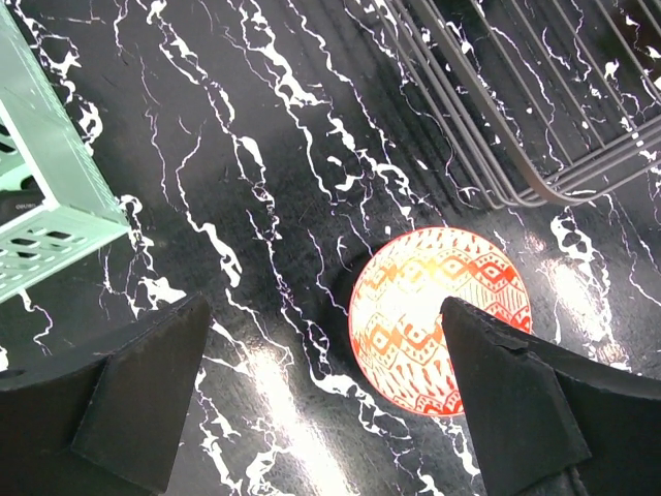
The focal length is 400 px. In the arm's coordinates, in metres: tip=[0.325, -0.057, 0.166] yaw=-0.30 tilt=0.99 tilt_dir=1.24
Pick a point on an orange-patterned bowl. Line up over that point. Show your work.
Orange-patterned bowl: pixel (430, 264)
Spot straight below the gripper: (319, 303)
Gap right in the image ≈ 0.080 m
Gap up in the image ≈ 0.030 m
Image right, in the arm's axes = (cos(yaw), sin(yaw)) = (cos(-0.30), sin(-0.30)) = (0.955, -0.296)
Image up, in the arm's axes = (-sin(yaw), cos(yaw)) = (0.296, 0.955)
Move = gap right * image right + gap up * image up = 0.080 * (0.955, -0.296) + 0.030 * (0.296, 0.955) = (0.085, 0.005) m
Goal = tip + move = (0.325, -0.057) + (0.085, 0.005) = (0.410, -0.052) m
Distance to move = sqrt(0.085^2 + 0.005^2) = 0.085 m
Lined up before the move (within 0.02 m)? 0.085 >= 0.02, so no
